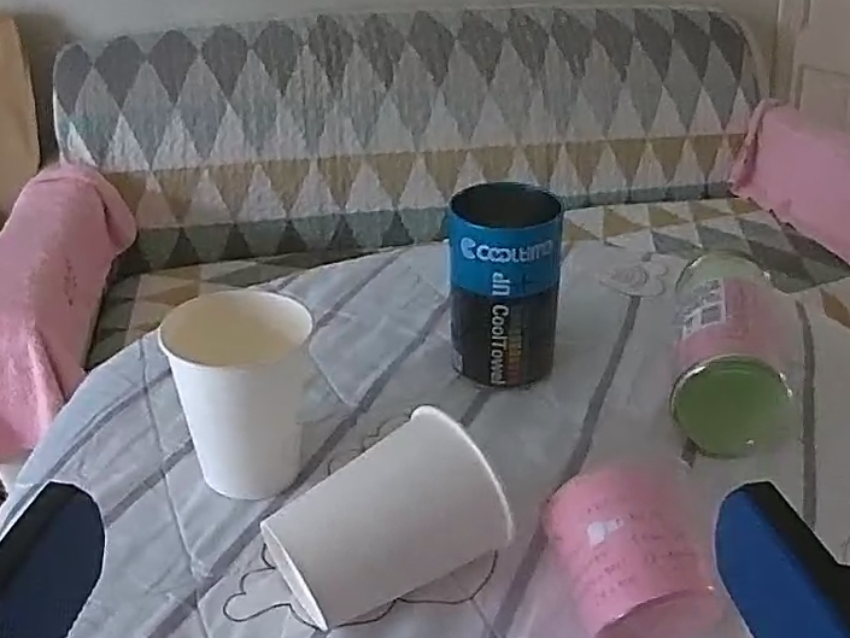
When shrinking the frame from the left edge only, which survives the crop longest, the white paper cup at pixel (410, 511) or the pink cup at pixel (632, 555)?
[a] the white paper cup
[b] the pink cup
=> b
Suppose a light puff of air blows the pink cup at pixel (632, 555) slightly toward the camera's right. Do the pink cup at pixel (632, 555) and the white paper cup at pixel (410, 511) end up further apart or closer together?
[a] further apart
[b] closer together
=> a
